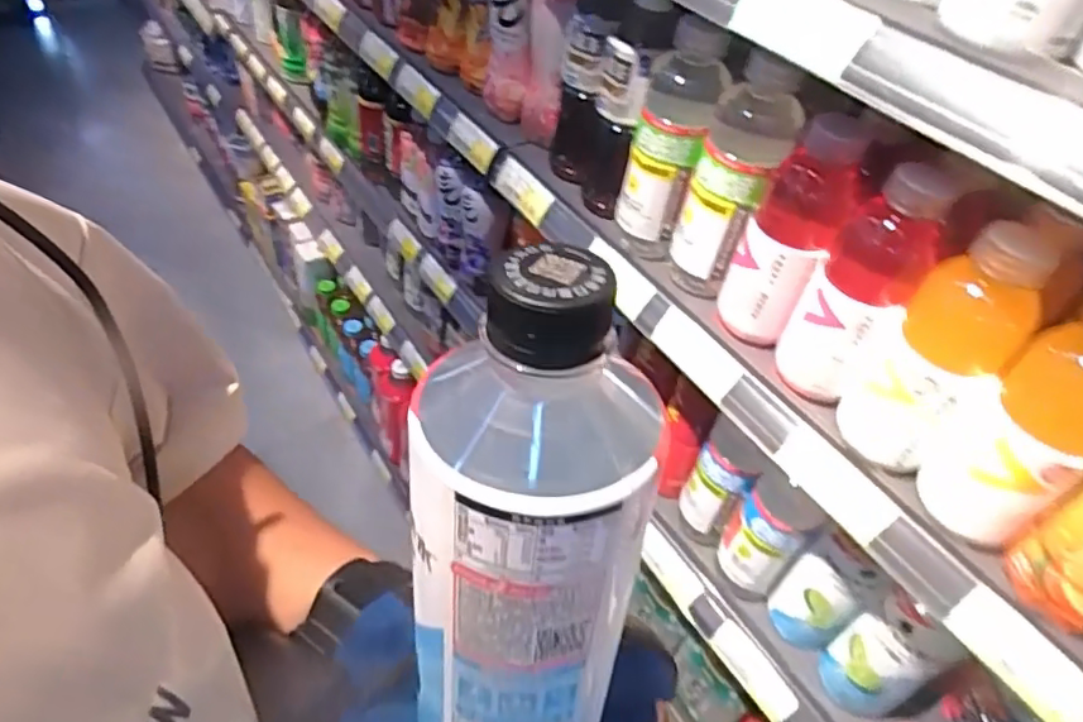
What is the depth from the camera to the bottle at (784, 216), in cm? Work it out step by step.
Opposite edges: (859, 118), (734, 337)
Actual size across the line of sight ≈ 19.4 cm
Size in the image = √((859 - 734)² + (337 - 118)²) = 252 px
Focal length ≈ 710 px
Distance from the camera = focal length · actual size / size in the image = 710 · 19.4 / 252 = 54.7 cm
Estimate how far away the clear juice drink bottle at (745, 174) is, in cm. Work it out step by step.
Opposite edges: (789, 64), (677, 285)
Actual size across the line of sight ≈ 20.4 cm
Size in the image = √((789 - 677)² + (285 - 64)²) = 248 px
Distance from the camera = focal length · actual size / size in the image = 710 · 20.4 / 248 = 58.4 cm
